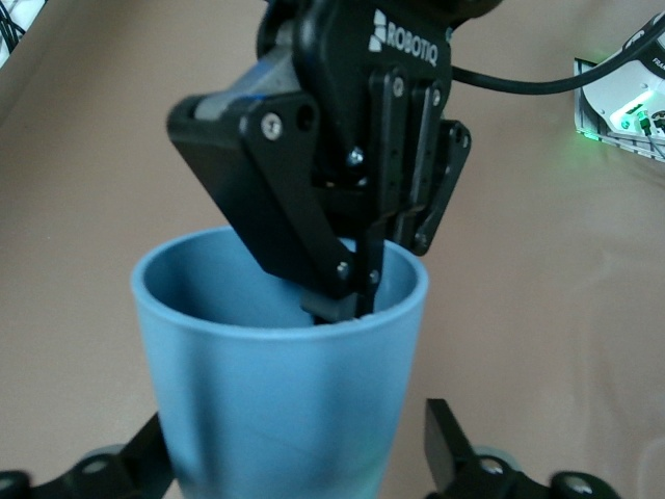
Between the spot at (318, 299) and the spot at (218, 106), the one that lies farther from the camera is the spot at (318, 299).
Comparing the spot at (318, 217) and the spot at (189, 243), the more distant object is the spot at (189, 243).
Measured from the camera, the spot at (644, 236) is 0.72 meters away.
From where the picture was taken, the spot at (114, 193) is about 0.55 meters away.
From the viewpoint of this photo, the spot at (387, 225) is 0.14 meters away.
